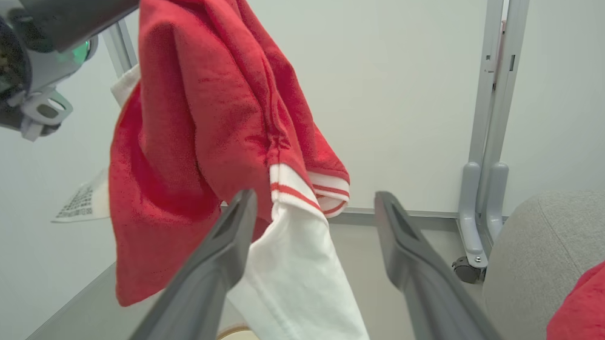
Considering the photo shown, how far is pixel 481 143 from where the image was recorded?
75.5cm

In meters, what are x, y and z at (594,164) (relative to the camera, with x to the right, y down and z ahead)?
(0.706, -0.013, 0.693)

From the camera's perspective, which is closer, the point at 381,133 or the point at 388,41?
the point at 388,41

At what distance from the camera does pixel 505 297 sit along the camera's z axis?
1.361ft

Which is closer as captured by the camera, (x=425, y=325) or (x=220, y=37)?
(x=425, y=325)

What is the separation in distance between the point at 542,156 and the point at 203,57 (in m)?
0.870

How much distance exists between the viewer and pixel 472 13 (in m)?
0.648

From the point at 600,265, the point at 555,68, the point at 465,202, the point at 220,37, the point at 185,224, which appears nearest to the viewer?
the point at 220,37

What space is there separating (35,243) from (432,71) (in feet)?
3.237

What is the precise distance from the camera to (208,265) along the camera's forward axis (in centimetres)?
7.8

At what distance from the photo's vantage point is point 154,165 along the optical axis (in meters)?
0.148

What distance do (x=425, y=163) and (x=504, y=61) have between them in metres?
0.299

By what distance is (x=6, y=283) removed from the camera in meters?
0.577

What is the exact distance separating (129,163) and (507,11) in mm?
791

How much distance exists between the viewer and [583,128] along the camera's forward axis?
26.39 inches

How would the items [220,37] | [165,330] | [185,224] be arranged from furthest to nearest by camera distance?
[185,224], [220,37], [165,330]

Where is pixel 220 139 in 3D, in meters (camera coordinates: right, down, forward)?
(-0.039, -0.015, 0.141)

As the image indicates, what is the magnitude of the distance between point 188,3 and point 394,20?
2.238 ft

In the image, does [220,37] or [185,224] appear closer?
[220,37]

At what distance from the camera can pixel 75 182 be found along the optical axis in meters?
0.710

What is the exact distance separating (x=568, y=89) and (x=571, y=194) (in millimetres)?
374

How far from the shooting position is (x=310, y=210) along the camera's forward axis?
135 mm

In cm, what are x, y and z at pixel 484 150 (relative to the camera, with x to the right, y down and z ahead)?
(46.7, -5.0, 76.1)
